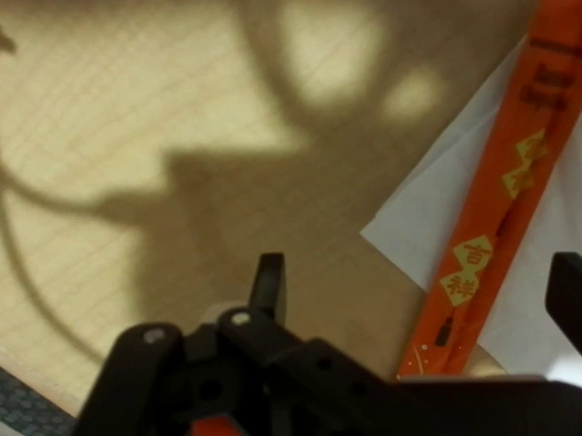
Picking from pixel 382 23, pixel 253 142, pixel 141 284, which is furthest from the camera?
pixel 141 284

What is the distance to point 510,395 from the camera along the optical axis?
8.9 cm

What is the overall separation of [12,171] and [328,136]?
0.12 meters

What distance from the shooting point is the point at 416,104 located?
172 millimetres

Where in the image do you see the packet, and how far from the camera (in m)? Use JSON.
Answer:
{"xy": [507, 191], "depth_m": 0.173}

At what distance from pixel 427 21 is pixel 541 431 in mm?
129

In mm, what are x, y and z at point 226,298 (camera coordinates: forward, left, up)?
(216, 28, -35)

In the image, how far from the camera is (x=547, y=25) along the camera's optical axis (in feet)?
0.49

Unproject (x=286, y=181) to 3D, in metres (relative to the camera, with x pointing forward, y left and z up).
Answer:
(0.190, 0.002, 0.014)

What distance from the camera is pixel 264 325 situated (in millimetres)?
113

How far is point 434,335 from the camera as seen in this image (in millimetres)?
203

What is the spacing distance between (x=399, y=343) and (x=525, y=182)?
0.09 meters

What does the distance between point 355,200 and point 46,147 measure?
120mm

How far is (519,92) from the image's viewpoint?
0.16 metres

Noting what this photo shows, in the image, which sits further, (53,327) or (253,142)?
(53,327)

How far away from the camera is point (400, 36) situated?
0.16 meters

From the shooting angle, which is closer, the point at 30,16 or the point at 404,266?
the point at 30,16

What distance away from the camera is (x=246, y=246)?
0.20 m
